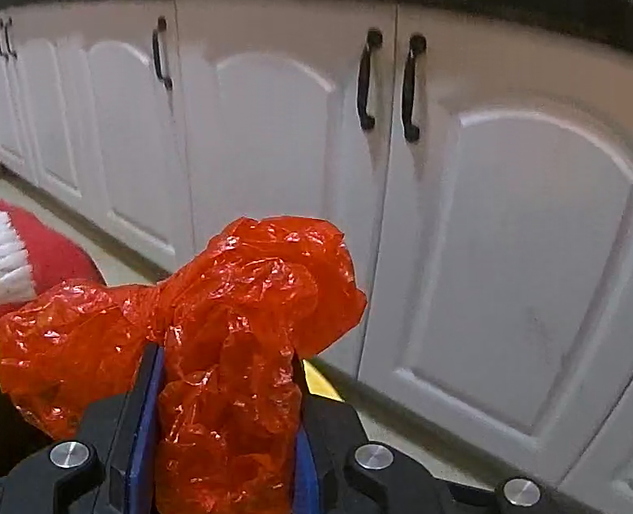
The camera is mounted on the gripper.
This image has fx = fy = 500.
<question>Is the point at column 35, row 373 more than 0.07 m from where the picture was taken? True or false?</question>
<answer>True.</answer>
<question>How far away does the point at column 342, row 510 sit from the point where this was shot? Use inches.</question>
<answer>Approx. 2.9 in.</answer>
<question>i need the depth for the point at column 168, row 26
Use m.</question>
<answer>Approx. 0.732 m.</answer>
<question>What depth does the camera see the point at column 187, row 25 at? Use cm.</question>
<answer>Approx. 70.7 cm.</answer>
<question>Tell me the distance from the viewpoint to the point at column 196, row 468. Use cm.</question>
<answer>Approx. 9.3 cm.</answer>
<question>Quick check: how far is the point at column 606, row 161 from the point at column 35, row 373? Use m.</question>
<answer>Approx. 0.516 m.</answer>
